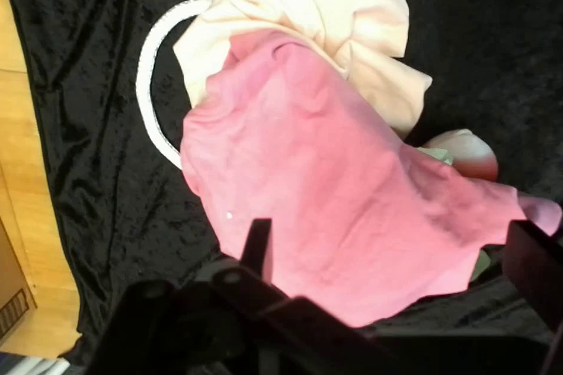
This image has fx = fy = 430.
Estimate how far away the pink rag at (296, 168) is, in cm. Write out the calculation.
Actual span: about 26.4 cm
Opposite edges: (198, 105), (468, 278)
Apparent span = sqrt((468 - 198)^2 + (278 - 105)^2) = 321 px
Depth = focal length * actual span / apparent span = 430 * 26.4 / 321 = 35.4 cm
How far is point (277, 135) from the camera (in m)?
0.349
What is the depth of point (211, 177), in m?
0.373
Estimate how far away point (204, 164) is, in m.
0.374
